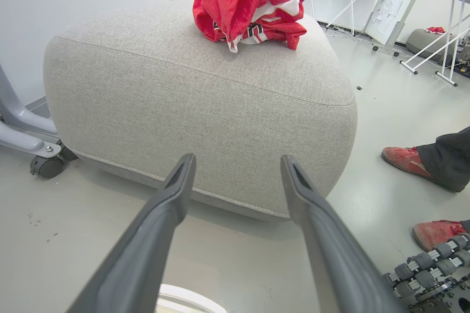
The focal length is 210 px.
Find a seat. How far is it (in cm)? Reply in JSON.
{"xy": [197, 95], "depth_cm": 29.9}
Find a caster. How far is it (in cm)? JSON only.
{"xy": [46, 163], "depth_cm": 46.4}
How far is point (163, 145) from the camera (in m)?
0.345
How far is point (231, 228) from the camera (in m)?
0.473
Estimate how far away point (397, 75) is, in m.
1.821
